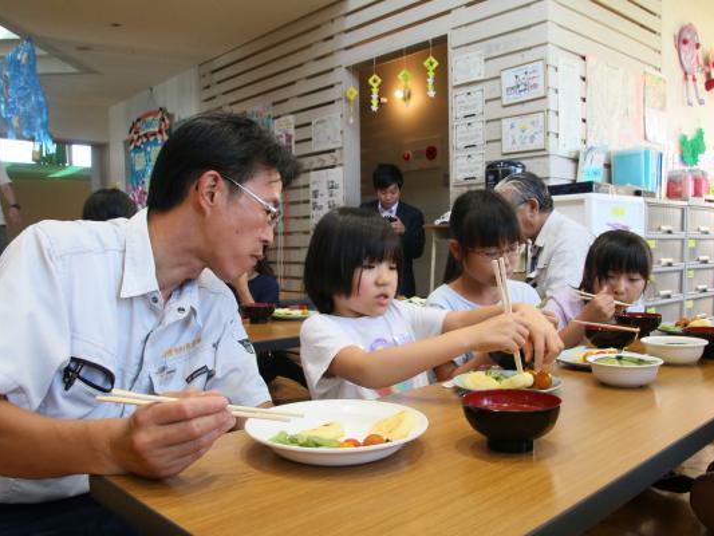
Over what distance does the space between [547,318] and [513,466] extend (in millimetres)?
689

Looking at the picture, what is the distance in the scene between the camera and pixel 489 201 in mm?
2073

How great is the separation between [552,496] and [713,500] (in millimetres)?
1159

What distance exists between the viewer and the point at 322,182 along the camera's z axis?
21.3 ft

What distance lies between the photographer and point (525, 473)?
2.82ft

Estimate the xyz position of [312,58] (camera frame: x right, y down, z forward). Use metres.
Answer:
(-0.48, -2.28, 6.51)

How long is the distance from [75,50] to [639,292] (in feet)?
24.4

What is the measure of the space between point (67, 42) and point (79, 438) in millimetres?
7529

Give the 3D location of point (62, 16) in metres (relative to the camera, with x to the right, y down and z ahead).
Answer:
(-3.10, -2.64, 6.29)

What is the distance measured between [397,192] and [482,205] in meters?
3.95

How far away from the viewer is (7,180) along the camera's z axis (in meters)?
6.49

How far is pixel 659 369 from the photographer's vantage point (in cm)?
160

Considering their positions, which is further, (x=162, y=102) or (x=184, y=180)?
(x=162, y=102)

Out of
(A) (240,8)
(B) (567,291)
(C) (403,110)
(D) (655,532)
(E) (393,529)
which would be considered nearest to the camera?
(E) (393,529)

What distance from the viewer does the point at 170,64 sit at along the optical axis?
8.10 metres

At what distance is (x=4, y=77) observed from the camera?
5527mm

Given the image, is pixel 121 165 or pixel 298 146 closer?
pixel 298 146

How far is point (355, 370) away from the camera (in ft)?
4.58

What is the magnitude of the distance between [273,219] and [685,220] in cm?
514

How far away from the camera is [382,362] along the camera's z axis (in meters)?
1.36

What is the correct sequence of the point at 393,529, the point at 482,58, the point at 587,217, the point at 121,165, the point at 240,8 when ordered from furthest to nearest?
the point at 121,165, the point at 240,8, the point at 482,58, the point at 587,217, the point at 393,529

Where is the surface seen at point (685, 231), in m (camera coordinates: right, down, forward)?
(2.94, -0.33, 5.37)

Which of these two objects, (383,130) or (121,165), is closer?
(383,130)
